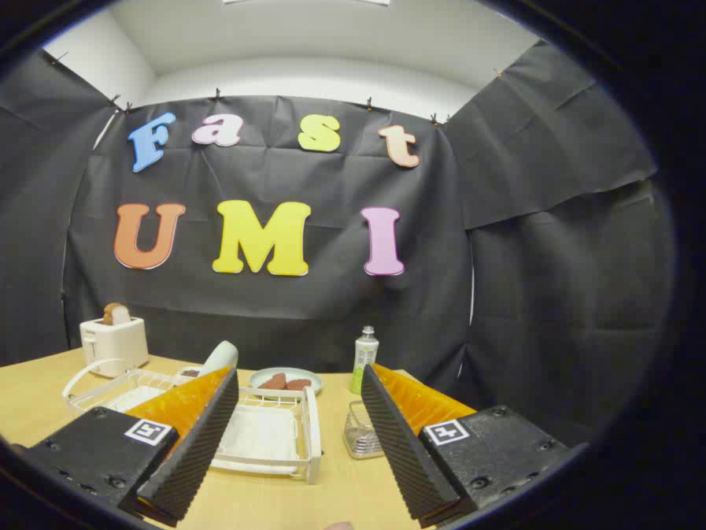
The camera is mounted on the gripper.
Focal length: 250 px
### How much is the distance from the point at [420, 126] to the point at [241, 295]?
A. 74 cm B. 133 cm C. 240 cm
B. 133 cm

### Compare the point at [230, 205] with the point at [420, 126]: which one is closer to the camera?
A. the point at [230, 205] B. the point at [420, 126]
A. the point at [230, 205]

### If you stretched a string from the point at [230, 205] straight to the point at [234, 100], how long would it be?
A. 120 cm B. 334 cm C. 200 cm D. 72 cm
D. 72 cm

### The point at [234, 100] — depth?
A. 172 cm B. 49 cm C. 92 cm
C. 92 cm

